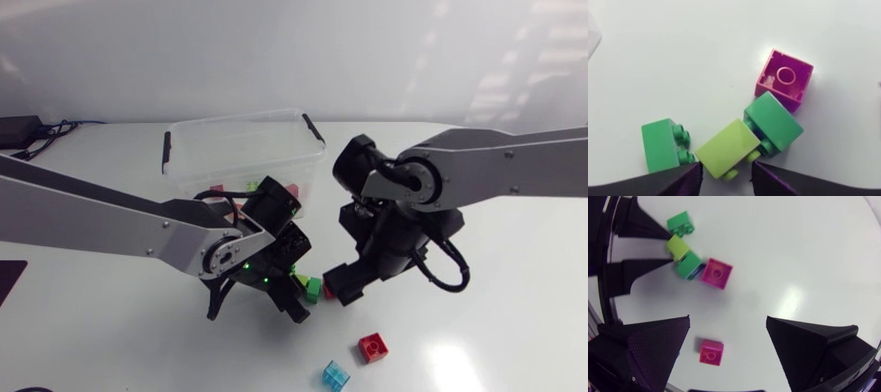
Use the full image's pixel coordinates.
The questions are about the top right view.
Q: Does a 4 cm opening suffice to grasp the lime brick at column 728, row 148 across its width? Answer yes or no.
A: Yes
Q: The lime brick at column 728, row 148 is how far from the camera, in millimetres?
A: Roughly 106 mm.
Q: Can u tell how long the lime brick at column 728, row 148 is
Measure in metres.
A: Around 0.031 m, longest side.
